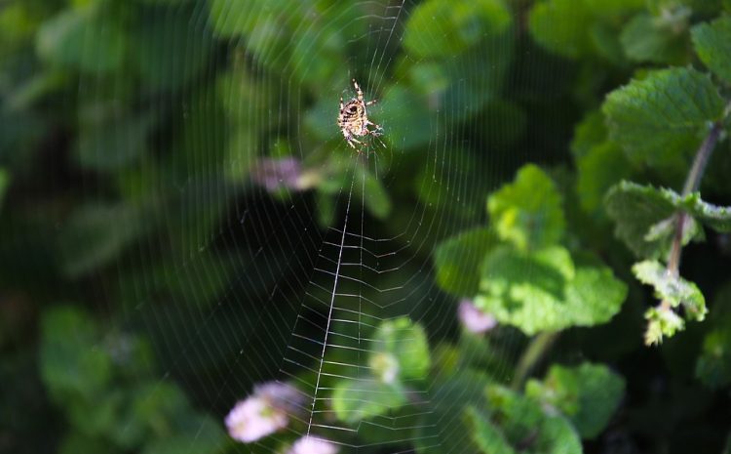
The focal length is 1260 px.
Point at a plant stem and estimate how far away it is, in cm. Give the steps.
Location: (532, 357)
Endpoints: (512, 386), (549, 333)
Apparent size = √((549 - 512)² + (386 - 333)²) = 65 px
Real size ≈ 1.8 cm
Depth = focal length × real size / apparent size = 1260 × 1.8 / 65 = 34.9 cm
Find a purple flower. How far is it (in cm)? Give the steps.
Location: (263, 411)
Endpoints: (229, 433), (297, 391)
Apparent size = √((297 - 229)² + (433 - 391)²) = 80 px
Real size ≈ 2.4 cm
Depth = focal length × real size / apparent size = 1260 × 2.4 / 80 = 37.8 cm
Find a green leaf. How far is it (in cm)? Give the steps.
Location: (547, 291)
Endpoints: (480, 283), (623, 299)
Apparent size = √((623 - 480)² + (299 - 283)²) = 144 px
Real size ≈ 3.8 cm
Depth = focal length × real size / apparent size = 1260 × 3.8 / 144 = 33.2 cm
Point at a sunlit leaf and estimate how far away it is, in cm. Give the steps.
Location: (581, 394)
Endpoints: (528, 382), (618, 404)
Apparent size = √((618 - 528)² + (404 - 382)²) = 93 px
Real size ≈ 2.5 cm
Depth = focal length × real size / apparent size = 1260 × 2.5 / 93 = 33.9 cm
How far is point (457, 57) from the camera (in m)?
0.399
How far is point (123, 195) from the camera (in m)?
0.476
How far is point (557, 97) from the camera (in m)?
0.400
